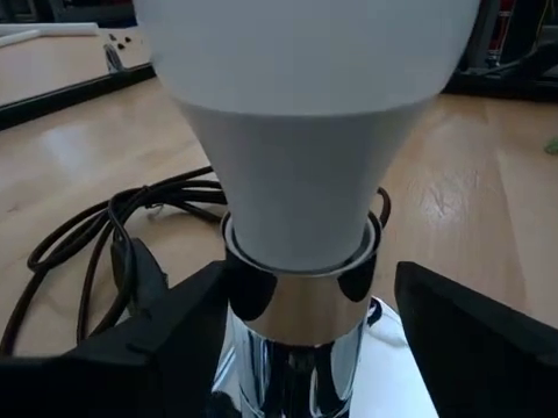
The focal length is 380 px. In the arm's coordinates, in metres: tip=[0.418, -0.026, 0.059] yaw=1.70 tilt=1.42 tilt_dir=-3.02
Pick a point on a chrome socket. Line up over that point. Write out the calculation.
Chrome socket: pixel (298, 319)
Where the gripper would land: (298, 399)
Error right in the image ≈ -0.006 m
Error up in the image ≈ -0.022 m, ignoring height (the point only appears above the landing spot because of the viewpoint)
Image right, in the arm's axes = (cos(yaw), sin(yaw)) = (cos(1.70), sin(1.70)) = (-0.129, 0.992)
Image up, in the arm's axes = (-sin(yaw), cos(yaw)) = (-0.992, -0.129)
Move = error right · image right + error up · image up = -0.006 · (-0.129, 0.992) + (-0.022) · (-0.992, -0.129) = (0.023, -0.003) m
Goal = tip + move = (0.418, -0.026) + (0.023, -0.003) = (0.441, -0.029) m
Distance to move = √(0.023² + (-0.003)²) = 0.023 m
Already lined up (within 0.02 m)? 0.023 ≥ 0.02, so no
